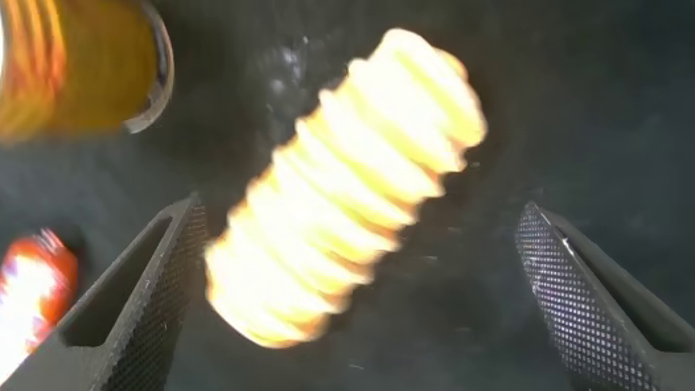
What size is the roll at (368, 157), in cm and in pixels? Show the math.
Actual size ≈ 14.4 cm
Opposite edges: (230, 325), (453, 56)
Size in pixels = sqrt((453 - 230)^2 + (325 - 56)^2) = 349 px
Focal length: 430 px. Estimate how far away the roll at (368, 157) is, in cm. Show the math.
Depth = focal length * actual size / size in pixels = 430 * 14.4 / 349 = 17.7 cm
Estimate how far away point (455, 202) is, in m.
0.190
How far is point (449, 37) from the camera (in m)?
0.173
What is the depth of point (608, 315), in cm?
8.5
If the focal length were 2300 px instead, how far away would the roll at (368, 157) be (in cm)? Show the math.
Depth = focal length * actual size / size in pixels = 2300 * 14.4 / 349 = 94.9 cm
